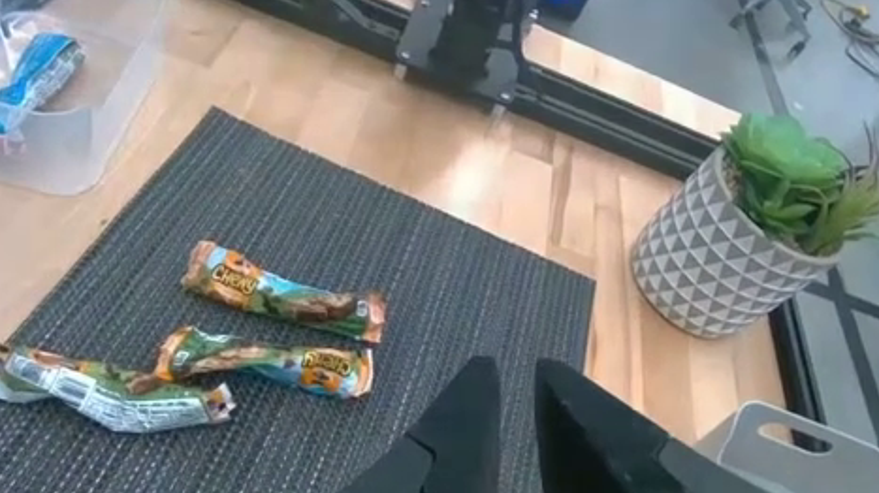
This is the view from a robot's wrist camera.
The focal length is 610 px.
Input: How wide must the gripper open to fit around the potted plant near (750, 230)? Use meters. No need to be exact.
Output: About 0.12 m, judging by the image.
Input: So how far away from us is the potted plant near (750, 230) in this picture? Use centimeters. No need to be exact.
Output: 45 cm, roughly.
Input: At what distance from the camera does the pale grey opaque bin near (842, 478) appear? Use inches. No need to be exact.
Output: Close to 18 in.
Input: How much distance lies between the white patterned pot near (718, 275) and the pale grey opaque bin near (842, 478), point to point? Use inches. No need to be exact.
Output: My estimate is 7 in.
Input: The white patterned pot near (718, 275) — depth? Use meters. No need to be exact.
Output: Approximately 0.49 m.
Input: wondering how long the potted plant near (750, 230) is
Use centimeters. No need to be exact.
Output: Looks like 19 cm.
